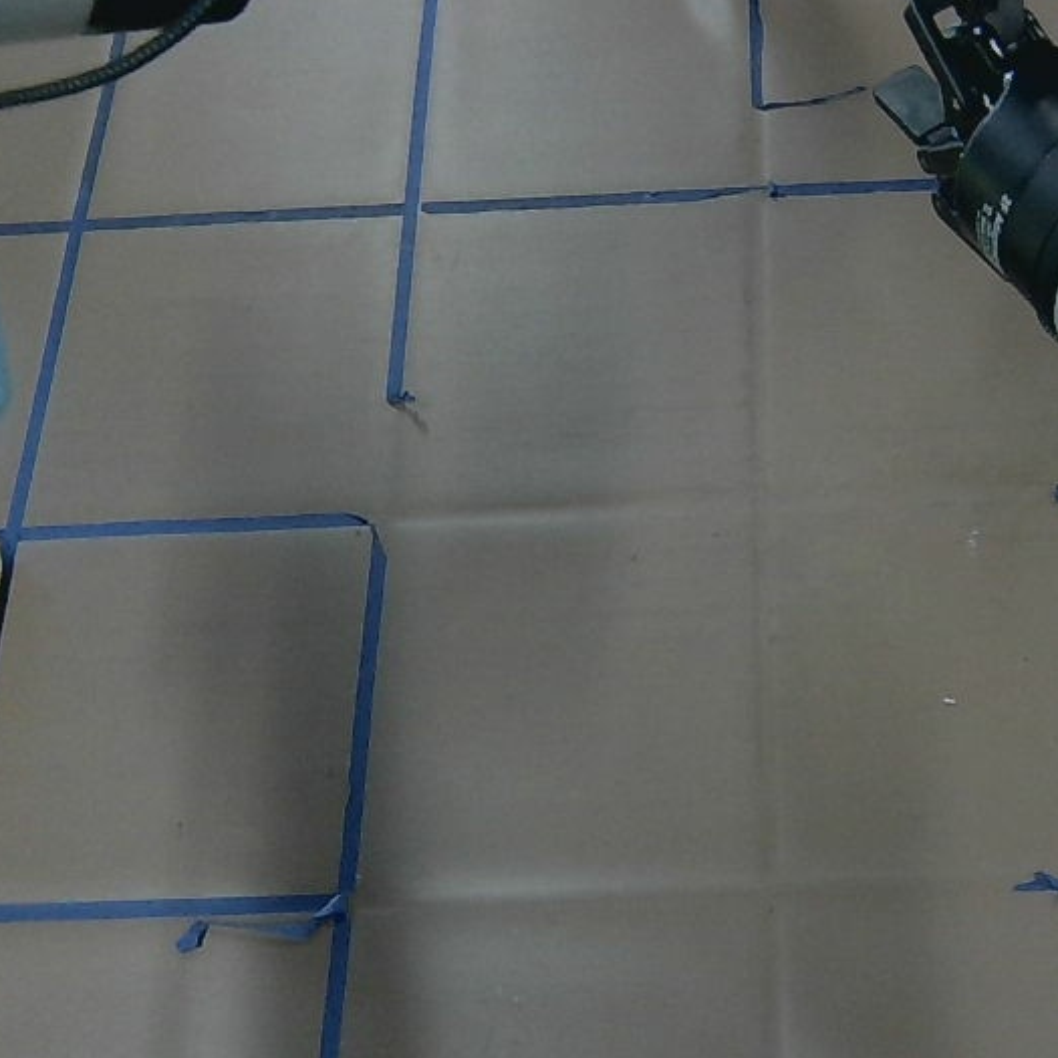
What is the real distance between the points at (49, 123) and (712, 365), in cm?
54.5
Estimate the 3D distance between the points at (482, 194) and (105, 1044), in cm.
58.9
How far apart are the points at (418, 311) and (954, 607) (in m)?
0.413
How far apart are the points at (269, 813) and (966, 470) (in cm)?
46.8
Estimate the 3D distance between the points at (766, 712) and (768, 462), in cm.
16.4
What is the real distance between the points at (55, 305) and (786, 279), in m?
0.509
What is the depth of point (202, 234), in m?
0.994
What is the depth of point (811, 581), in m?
0.863
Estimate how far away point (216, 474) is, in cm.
91.2
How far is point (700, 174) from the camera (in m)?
0.992
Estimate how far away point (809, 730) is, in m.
0.824
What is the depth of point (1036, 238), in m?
0.431
